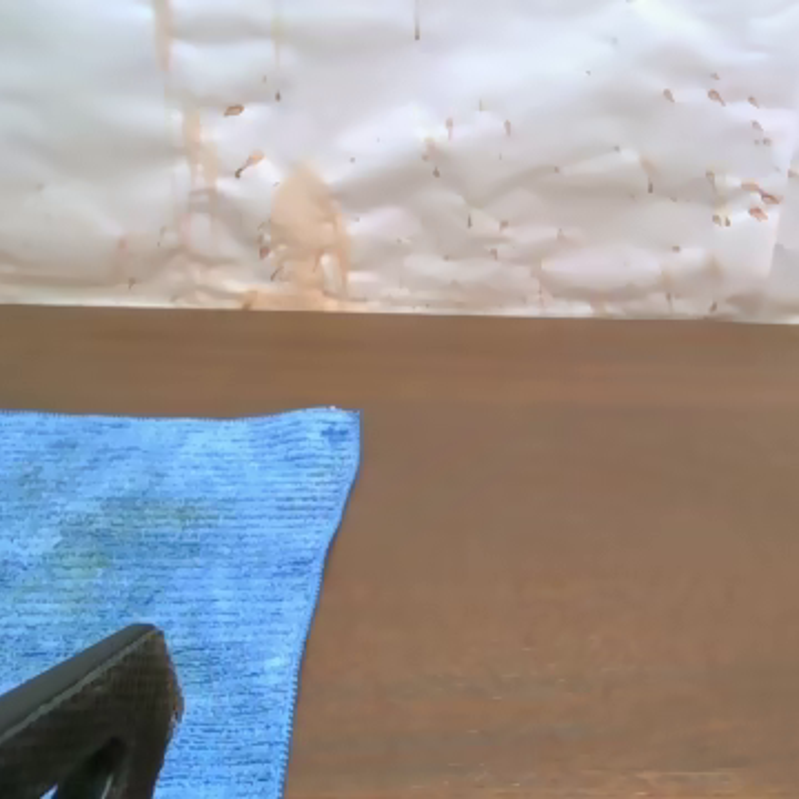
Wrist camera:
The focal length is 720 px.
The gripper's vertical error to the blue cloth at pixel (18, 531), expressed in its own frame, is 0.141 m down.
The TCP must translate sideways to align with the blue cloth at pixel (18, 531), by 0.255 m left.
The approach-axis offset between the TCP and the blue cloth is 0.201 m.
